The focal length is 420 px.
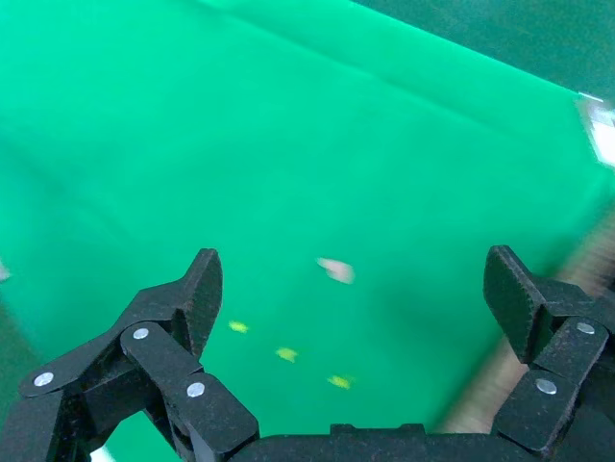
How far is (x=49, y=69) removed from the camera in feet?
2.150

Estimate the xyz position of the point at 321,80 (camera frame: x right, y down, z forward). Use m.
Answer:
(0.016, -0.169, 0.472)

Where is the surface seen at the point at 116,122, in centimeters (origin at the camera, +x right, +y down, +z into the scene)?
(-25.3, -14.4, 56.9)

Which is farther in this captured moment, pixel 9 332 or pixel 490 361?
pixel 9 332

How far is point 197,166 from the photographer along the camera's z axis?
0.500 m

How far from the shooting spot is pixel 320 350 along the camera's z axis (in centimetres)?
38.5

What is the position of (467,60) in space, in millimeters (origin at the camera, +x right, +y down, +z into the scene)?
(162, -172, 416)

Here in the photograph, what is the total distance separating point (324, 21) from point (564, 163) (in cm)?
31.2

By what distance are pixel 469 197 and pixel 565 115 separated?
0.113m

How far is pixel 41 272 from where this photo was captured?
535mm

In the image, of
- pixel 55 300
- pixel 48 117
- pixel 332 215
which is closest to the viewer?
pixel 332 215

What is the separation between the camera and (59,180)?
1.889ft

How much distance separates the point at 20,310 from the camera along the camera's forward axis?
527 mm

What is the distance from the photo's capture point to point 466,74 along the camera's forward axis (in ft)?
1.349

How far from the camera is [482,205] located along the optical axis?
36.9cm

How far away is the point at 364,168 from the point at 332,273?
0.362 feet

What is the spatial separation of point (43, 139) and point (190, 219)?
0.301 metres

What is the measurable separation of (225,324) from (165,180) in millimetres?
196

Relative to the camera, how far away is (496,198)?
366 millimetres

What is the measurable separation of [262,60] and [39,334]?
420 millimetres

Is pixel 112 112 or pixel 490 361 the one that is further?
pixel 112 112

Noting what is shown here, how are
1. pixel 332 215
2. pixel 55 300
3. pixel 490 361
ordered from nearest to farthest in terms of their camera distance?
pixel 490 361
pixel 332 215
pixel 55 300

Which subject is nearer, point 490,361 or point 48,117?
point 490,361
